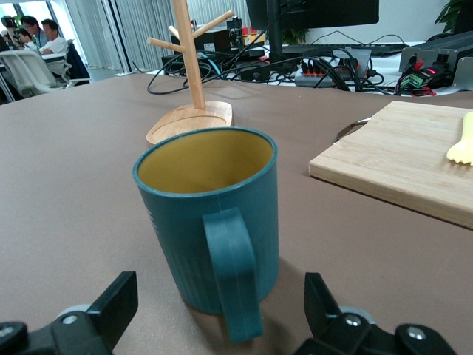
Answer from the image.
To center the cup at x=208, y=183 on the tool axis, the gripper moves 0.01 m to the left and 0.06 m up.
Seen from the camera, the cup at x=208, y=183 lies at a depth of 0.21 m.
